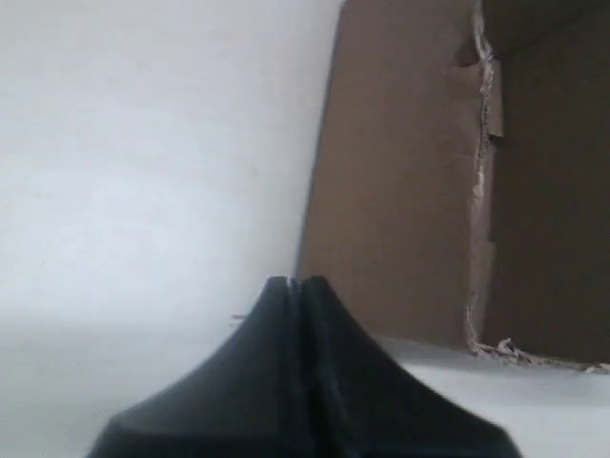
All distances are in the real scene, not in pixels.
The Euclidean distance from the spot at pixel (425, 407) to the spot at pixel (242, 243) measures 33 centimeters.
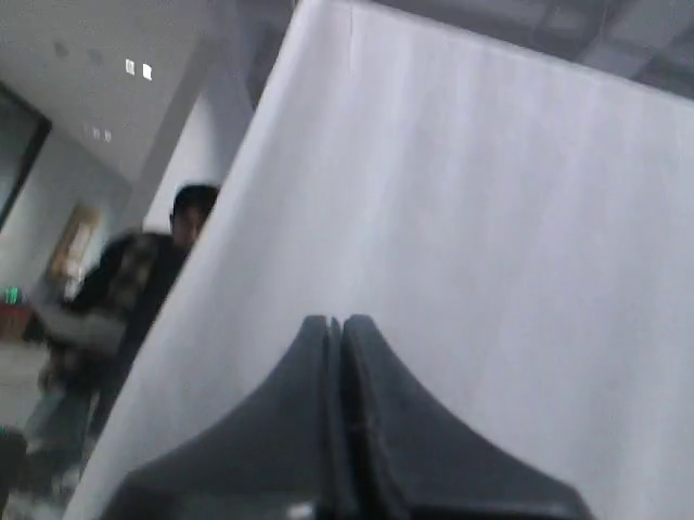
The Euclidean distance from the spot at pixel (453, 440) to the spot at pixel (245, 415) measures 3 centimeters.
